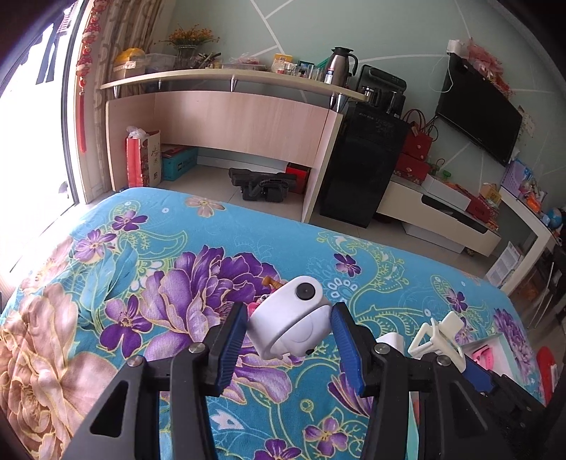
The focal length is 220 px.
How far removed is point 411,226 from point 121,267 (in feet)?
5.29

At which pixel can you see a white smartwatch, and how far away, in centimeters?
[289,323], 10.6 centimeters

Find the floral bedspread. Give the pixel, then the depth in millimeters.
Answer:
(106, 282), 203 millimeters

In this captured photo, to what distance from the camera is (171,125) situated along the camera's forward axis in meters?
1.18

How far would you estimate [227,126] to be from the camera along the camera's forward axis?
3.894 ft

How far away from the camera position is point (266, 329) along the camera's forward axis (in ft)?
0.37

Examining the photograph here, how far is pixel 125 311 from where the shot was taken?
0.19 meters

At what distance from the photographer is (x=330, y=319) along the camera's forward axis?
110mm

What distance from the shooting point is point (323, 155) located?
0.87 metres

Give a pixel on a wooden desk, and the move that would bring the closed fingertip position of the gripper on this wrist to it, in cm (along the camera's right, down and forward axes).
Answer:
(230, 124), offset (-35.8, -82.7, 104.4)

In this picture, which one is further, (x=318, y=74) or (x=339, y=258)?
(x=318, y=74)

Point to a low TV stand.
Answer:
[452,219]

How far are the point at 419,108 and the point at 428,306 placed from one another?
147.0 centimetres

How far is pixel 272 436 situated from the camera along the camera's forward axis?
139 millimetres

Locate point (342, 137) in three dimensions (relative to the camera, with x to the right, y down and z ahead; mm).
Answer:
(314, -643, 1096)

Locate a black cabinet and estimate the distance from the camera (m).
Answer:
(361,169), 1.112 m

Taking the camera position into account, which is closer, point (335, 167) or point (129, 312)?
point (129, 312)

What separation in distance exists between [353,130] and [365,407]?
116.1 centimetres

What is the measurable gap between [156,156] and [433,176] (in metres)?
1.86

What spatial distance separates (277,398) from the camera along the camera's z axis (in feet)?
0.56

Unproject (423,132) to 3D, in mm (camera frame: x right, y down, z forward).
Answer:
(925, -792, 1104)
